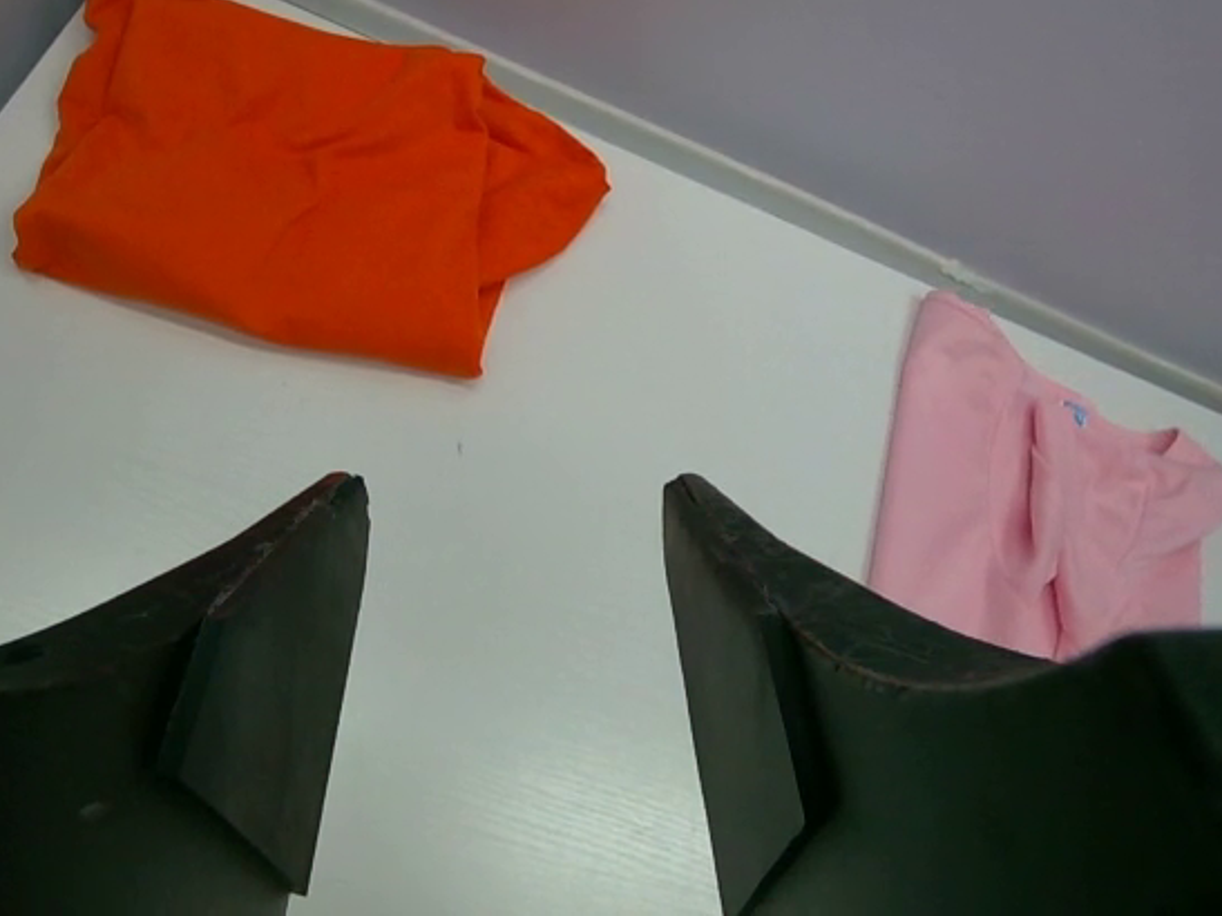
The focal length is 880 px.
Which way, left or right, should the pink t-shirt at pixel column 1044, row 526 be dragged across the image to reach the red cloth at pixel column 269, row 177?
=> Left
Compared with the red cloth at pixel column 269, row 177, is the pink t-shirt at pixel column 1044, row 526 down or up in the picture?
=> Down
